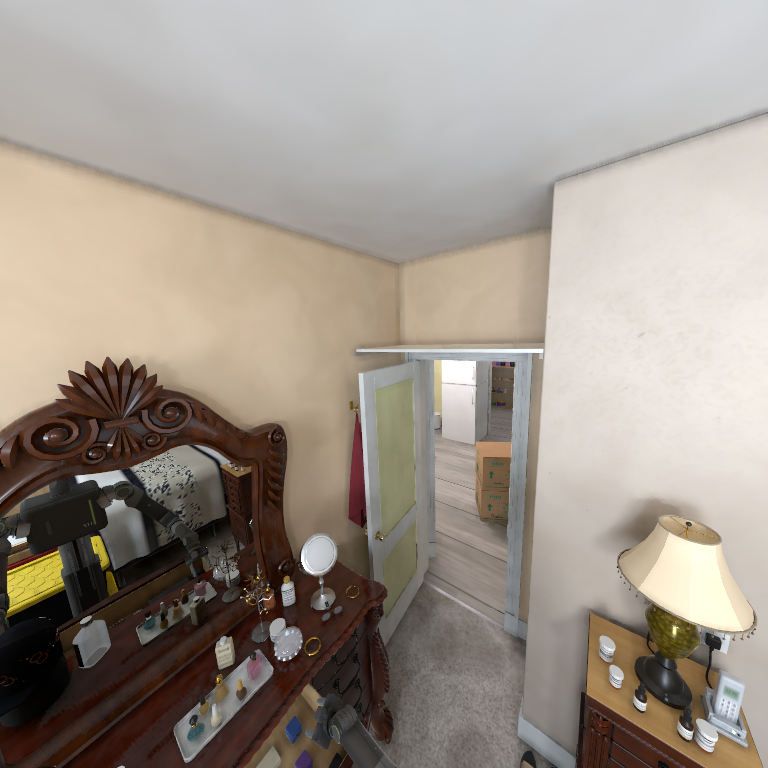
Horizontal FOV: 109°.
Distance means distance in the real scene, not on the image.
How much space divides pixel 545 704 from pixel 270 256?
270.9 centimetres

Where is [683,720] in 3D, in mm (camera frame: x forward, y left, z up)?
(820, -897, -1008)

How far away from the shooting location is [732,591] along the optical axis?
0.777 metres

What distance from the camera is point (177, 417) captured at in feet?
3.309

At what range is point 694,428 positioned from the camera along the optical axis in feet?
3.075

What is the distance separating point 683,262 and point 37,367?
6.726 ft

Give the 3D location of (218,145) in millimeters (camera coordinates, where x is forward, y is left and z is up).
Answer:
(799, 483, 696)

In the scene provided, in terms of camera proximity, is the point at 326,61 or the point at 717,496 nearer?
the point at 326,61

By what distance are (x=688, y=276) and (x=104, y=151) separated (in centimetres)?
184.4

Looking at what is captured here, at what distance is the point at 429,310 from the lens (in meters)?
2.089

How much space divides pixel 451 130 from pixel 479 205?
536 millimetres

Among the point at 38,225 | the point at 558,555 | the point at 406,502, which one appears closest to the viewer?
the point at 38,225

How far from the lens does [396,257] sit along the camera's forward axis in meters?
2.025

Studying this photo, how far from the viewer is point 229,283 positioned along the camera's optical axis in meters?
1.225

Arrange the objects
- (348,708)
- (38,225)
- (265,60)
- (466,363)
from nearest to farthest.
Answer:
(265,60) < (38,225) < (348,708) < (466,363)

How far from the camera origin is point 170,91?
0.622 m

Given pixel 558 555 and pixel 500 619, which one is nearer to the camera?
pixel 558 555

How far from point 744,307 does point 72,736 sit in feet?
8.190

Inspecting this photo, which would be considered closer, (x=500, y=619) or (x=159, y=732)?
(x=159, y=732)

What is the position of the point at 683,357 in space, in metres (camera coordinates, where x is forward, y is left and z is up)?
(0.926, -1.014, 0.090)

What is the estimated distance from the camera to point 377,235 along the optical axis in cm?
156.6

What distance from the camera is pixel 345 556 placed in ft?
6.444

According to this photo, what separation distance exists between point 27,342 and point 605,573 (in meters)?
2.232
